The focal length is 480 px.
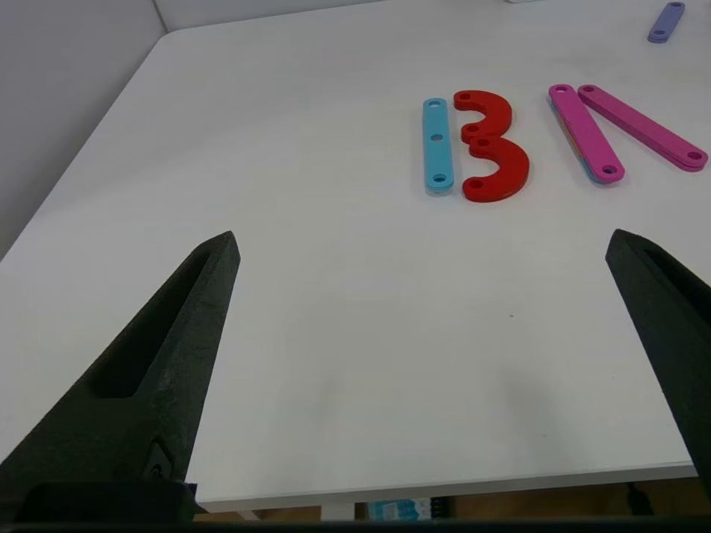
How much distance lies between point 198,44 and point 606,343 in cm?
56.7

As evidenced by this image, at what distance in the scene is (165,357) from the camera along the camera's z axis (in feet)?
0.273

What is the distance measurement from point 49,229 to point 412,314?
29.8cm

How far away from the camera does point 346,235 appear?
0.319 meters

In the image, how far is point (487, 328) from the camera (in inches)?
9.96

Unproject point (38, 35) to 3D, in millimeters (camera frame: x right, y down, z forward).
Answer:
(-286, -209, 447)

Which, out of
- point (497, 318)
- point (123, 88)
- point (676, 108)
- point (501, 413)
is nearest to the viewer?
point (501, 413)

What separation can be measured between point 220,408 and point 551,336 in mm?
175

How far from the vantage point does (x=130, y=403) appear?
0.075m

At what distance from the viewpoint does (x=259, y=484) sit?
0.221 metres

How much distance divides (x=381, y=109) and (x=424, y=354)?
24.5 centimetres

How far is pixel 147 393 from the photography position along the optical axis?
0.077 meters

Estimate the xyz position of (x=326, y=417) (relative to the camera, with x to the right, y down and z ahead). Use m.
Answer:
(-0.014, 0.074, 0.236)

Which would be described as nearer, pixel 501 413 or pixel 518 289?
pixel 501 413

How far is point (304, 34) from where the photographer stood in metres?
0.555

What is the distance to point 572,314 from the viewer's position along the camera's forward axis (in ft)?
0.814

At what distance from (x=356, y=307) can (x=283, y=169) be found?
0.155 meters

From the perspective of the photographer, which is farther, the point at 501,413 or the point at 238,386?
the point at 238,386

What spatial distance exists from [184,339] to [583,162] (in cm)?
31.6

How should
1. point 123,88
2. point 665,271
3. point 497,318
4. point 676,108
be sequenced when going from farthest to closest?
point 123,88 > point 676,108 > point 497,318 > point 665,271

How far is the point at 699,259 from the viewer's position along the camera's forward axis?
25.6 centimetres

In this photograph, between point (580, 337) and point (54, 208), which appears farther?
point (54, 208)

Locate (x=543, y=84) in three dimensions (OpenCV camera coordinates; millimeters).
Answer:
(162, -157, 398)
